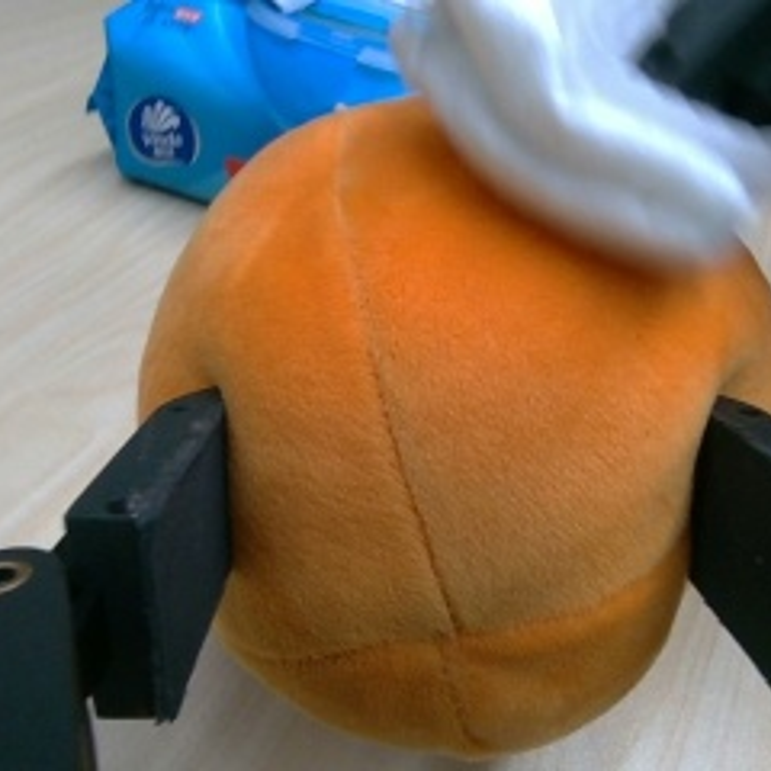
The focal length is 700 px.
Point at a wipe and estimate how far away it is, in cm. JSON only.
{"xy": [624, 162], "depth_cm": 7.2}
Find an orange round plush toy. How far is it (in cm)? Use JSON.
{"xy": [470, 374], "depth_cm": 7.3}
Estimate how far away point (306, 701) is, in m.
0.088
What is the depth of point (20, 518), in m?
0.184
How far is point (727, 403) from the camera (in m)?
0.089
